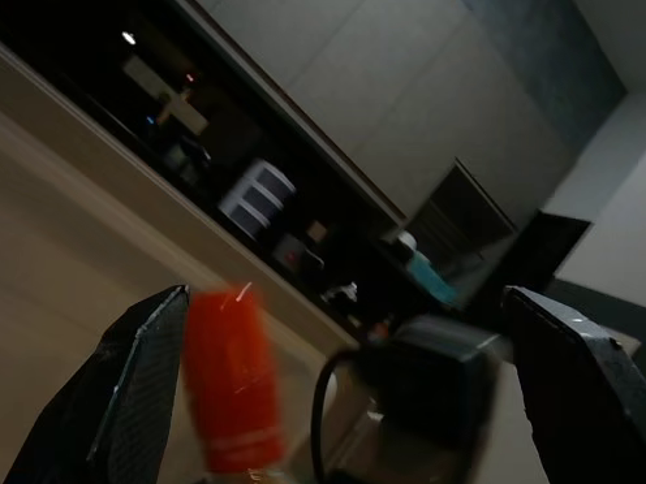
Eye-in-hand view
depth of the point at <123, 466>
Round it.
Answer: 7 cm
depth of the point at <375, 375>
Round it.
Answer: 24 cm
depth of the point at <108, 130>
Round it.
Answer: 25 cm
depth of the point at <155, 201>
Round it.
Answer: 27 cm
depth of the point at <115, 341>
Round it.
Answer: 8 cm
